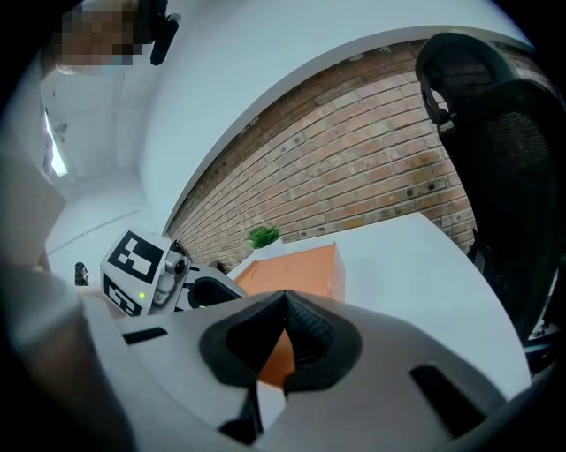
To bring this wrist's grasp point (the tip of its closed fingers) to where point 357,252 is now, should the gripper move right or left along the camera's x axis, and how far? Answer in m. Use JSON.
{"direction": "right", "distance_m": 0.216}

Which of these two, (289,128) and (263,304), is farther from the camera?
(289,128)

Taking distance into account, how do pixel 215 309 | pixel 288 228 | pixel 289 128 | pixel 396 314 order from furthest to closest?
pixel 288 228
pixel 289 128
pixel 396 314
pixel 215 309

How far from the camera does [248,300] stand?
8.7 cm

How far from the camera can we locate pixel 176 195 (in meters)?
1.15

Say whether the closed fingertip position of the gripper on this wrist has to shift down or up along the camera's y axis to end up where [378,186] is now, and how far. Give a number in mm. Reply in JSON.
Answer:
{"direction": "up", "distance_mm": 222}

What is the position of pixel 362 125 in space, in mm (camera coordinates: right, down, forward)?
(330, -424, 446)

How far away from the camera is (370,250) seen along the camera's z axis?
33.0 centimetres

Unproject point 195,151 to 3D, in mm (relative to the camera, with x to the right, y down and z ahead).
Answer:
(-631, -525, 780)

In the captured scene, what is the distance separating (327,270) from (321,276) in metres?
0.02

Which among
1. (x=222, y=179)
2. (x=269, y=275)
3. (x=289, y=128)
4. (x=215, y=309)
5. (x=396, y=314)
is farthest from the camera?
(x=222, y=179)

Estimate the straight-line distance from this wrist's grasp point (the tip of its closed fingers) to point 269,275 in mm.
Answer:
197

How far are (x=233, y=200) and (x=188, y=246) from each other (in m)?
1.53

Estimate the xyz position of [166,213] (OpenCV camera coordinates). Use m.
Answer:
(-1.633, -0.163, 1.500)

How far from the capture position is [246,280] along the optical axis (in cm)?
31.4

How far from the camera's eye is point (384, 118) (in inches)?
15.39

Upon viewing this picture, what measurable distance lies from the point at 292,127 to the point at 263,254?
616mm

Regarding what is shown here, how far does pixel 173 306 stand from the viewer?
0.385 ft

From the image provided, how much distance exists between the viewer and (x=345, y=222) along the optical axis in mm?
636

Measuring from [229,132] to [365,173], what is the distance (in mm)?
738

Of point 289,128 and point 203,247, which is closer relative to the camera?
point 289,128

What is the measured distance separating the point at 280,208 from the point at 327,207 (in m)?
0.28

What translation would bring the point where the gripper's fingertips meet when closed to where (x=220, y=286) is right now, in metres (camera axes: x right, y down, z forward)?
(-0.093, 0.044, 0.081)

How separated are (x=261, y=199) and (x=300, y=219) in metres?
0.28

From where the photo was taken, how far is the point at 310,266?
25.6 cm

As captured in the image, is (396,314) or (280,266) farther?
(280,266)

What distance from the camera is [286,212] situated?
781 mm
